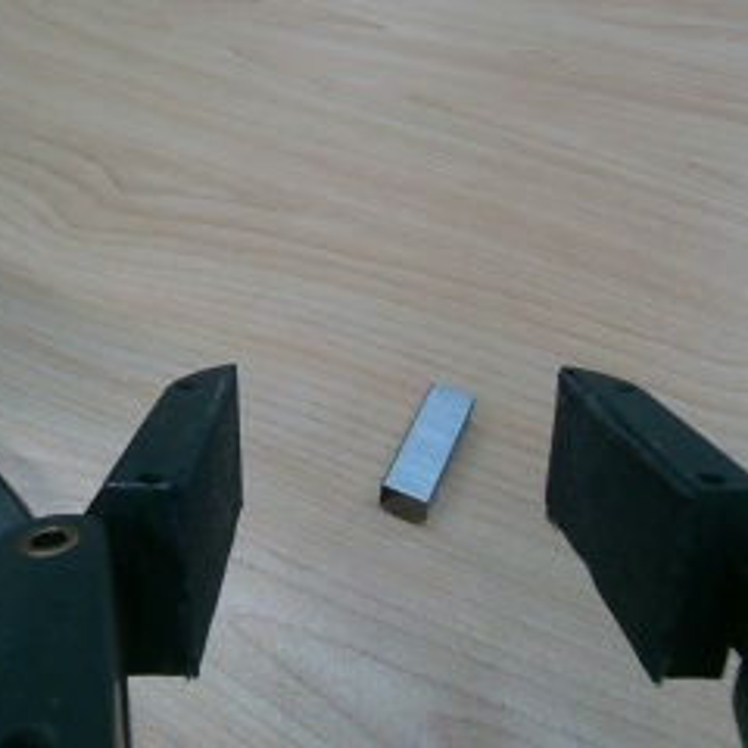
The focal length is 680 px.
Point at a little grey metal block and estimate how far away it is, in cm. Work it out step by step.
Position in the image: (425, 453)
Edges: (397, 516), (453, 387)
Size in the image = √((453 - 397)² + (516 - 387)²) = 141 px
True size ≈ 3.8 cm
Depth = focal length × true size / size in the image = 680 × 3.8 / 141 = 18.3 cm
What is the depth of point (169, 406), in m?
0.089
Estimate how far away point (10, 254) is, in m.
0.233
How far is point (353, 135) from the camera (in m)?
0.274
